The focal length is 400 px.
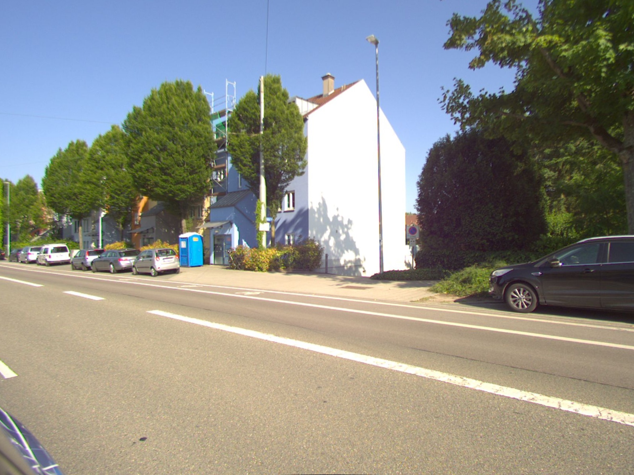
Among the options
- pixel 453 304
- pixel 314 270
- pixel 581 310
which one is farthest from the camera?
pixel 314 270

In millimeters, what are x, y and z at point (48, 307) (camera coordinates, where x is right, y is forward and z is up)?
(-6513, 9884, -1655)

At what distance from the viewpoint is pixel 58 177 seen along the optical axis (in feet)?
139

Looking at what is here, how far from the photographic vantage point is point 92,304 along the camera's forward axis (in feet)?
33.4

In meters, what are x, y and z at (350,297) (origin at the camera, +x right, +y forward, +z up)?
(1.02, 12.15, -1.80)

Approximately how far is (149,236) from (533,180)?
96.9 ft

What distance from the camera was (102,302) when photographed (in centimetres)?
1056

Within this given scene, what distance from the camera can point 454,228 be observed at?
53.0 ft

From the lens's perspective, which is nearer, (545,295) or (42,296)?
(545,295)

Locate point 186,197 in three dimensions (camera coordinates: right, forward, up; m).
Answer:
(-9.50, 29.08, 2.85)

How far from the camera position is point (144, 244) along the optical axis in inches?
1397

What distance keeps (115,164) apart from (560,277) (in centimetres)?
3660

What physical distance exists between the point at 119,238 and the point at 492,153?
3846 centimetres

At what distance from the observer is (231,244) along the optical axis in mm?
25958

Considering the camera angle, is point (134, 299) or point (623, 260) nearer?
point (623, 260)

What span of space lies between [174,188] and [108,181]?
39.3 ft

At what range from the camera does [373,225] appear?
29.9 meters

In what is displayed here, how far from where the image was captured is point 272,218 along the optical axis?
23690 mm

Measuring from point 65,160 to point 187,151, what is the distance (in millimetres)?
23307

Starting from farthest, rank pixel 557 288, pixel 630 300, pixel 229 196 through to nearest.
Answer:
1. pixel 229 196
2. pixel 557 288
3. pixel 630 300

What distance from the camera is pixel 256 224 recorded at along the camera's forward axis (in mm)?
27163

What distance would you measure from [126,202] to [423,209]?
2946 centimetres

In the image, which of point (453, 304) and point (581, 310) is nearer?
point (581, 310)
